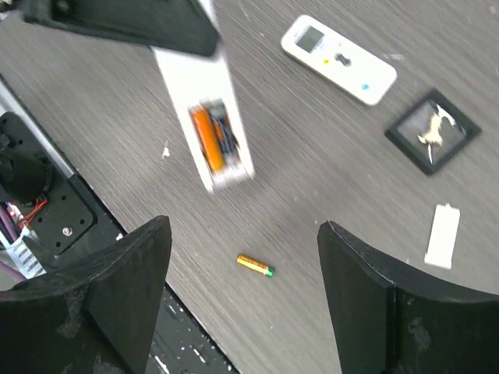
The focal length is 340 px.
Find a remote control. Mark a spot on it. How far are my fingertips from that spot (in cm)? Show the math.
Where the fingertips would meet: pixel (243, 226), depth ≈ 14.9 cm
Remote control: pixel (313, 44), depth ≈ 38.5 cm
Ahead = object depth − fingertip depth = 38.5 − 14.9 = 23.6 cm
Right of the fingertips ≈ 7.5 cm
Down from the fingertips ≈ -18.1 cm
Total distance = √(ahead² + right² + down²) = √(23.6² + 7.5² + (-18.1)²) = 30.7 cm
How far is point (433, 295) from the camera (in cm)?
6.6
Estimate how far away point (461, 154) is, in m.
0.366
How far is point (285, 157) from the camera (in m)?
0.392
